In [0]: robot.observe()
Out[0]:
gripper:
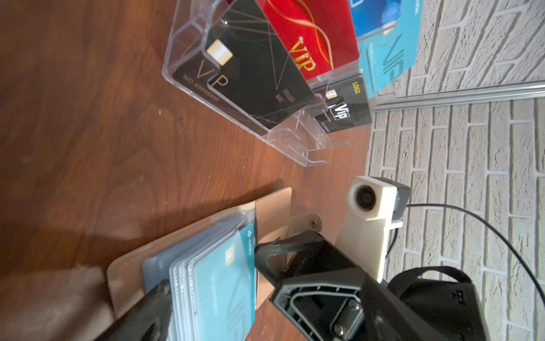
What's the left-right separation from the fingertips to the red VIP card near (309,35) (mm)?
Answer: right by 29 millimetres
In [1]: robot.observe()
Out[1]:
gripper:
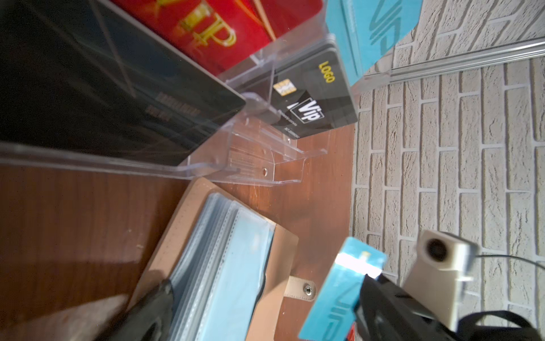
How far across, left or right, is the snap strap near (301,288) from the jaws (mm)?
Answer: right by 44 millimetres
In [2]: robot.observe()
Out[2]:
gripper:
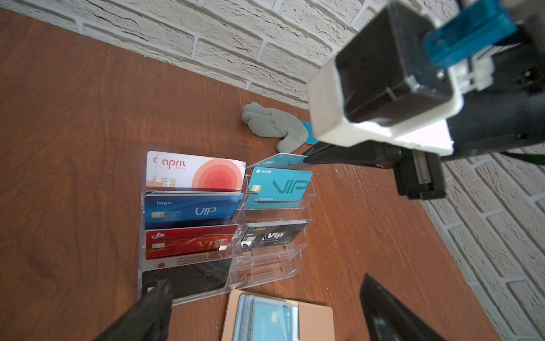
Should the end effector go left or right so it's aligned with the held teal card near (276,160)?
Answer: right
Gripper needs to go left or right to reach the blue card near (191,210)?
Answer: left
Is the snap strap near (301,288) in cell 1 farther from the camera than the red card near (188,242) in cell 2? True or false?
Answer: true
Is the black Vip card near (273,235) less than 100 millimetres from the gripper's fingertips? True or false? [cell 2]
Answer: false
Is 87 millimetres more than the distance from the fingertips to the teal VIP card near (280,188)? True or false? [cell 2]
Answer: false
